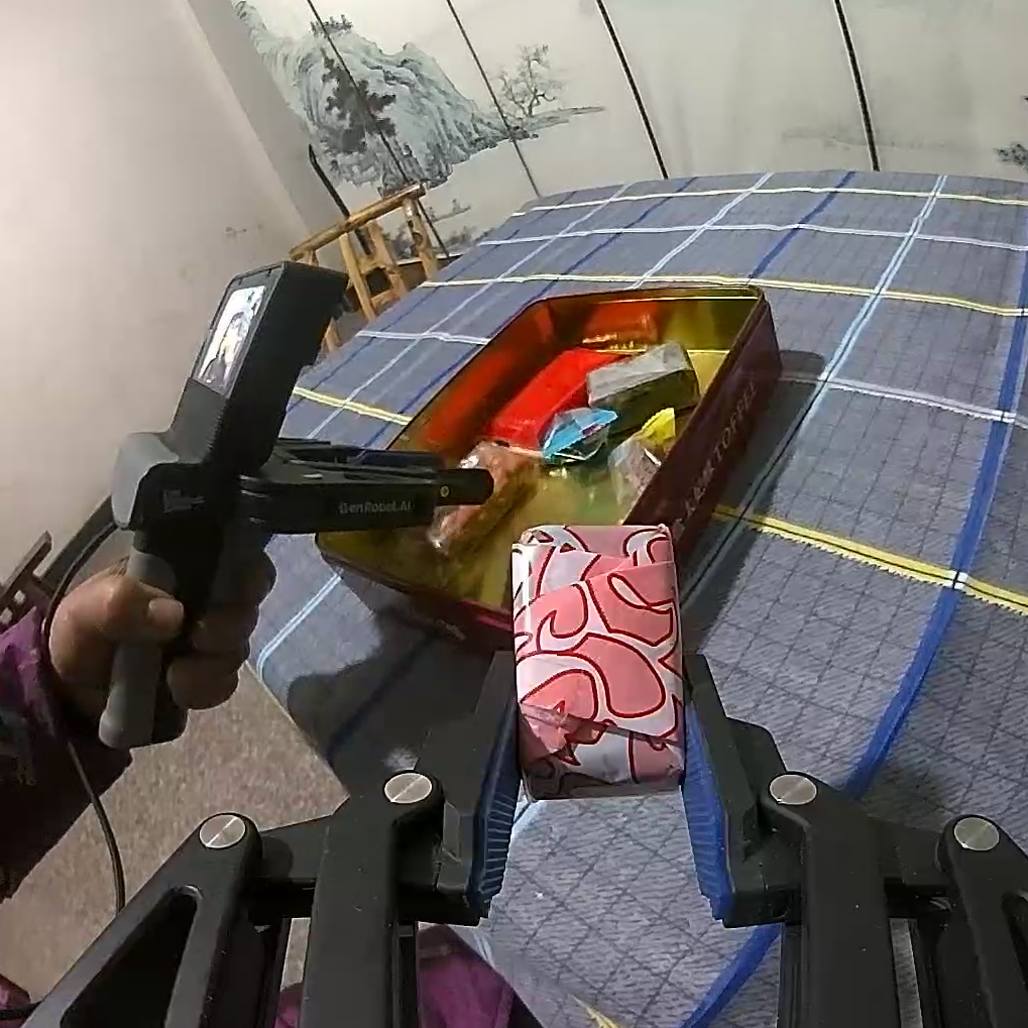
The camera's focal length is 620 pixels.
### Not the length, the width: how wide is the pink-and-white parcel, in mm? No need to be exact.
29

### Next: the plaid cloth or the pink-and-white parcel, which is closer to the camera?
pink-and-white parcel

